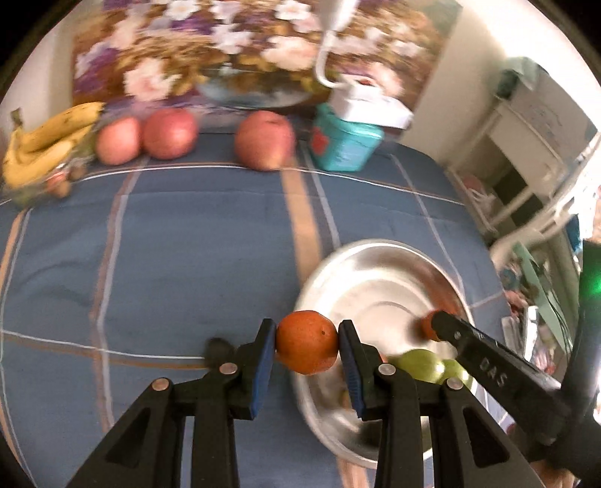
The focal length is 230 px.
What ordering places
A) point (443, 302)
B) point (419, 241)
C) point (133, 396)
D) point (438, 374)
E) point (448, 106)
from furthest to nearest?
point (448, 106)
point (419, 241)
point (443, 302)
point (438, 374)
point (133, 396)

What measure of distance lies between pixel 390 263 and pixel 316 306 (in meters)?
0.111

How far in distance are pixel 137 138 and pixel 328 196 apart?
27.5cm

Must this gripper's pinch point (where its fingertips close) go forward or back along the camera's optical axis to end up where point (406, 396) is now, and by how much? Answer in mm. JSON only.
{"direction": "back", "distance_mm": 71}

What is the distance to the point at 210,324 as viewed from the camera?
18.0 centimetres

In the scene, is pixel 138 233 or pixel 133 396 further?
pixel 138 233

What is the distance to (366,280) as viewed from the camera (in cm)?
24.4

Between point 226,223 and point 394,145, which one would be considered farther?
point 394,145

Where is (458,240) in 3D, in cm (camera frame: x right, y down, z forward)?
(28.2, -4.2, 35.4)

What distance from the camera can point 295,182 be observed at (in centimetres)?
28.4

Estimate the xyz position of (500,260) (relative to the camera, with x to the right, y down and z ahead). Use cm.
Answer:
(45.9, -0.6, 39.5)

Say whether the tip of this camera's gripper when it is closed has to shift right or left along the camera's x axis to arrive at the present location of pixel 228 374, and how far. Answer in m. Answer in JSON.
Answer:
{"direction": "left", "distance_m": 0.027}

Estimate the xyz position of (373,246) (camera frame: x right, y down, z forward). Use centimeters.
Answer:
(7.2, -1.7, 23.1)

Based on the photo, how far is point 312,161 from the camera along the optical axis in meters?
0.325

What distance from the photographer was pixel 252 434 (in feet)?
0.477

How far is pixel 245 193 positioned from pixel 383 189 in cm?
21.9

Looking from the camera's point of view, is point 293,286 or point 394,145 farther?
point 394,145

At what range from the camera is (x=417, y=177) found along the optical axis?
1.356 ft

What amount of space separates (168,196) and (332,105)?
238 millimetres

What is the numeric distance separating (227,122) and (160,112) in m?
0.111

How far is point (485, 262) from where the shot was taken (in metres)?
0.361

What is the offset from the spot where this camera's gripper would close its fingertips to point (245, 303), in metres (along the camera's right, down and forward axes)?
(-0.052, 0.001, 0.066)

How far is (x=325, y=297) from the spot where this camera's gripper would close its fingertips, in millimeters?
82

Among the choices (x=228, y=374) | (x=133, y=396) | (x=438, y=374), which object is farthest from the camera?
(x=438, y=374)

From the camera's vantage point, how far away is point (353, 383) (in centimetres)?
7.9

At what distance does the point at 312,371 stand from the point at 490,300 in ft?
1.279

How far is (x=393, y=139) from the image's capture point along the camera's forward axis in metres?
0.376
